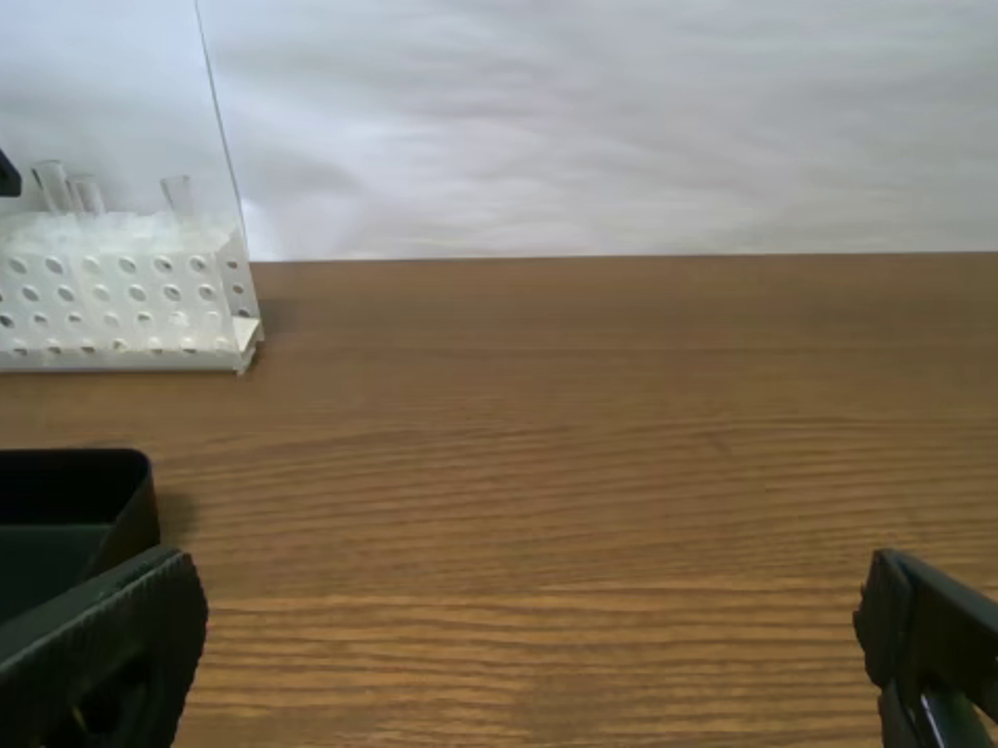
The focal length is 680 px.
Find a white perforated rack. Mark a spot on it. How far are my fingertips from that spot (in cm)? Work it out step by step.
Where the fingertips would meet: at (536, 582), depth ≈ 9.8 cm
White perforated rack: at (109, 291), depth ≈ 41.8 cm
Forward = object depth - fingertip depth = 41.8 - 9.8 = 32.0 cm
Right of the fingertips ≈ -26.3 cm
Down from the fingertips ≈ -8.4 cm
Total distance = √(forward² + right² + down²) = √(32.0² + (-26.3)² + (-8.4)²) = 42.3 cm
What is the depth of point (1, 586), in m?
0.30
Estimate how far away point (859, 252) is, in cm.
65.2
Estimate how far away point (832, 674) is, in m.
0.27
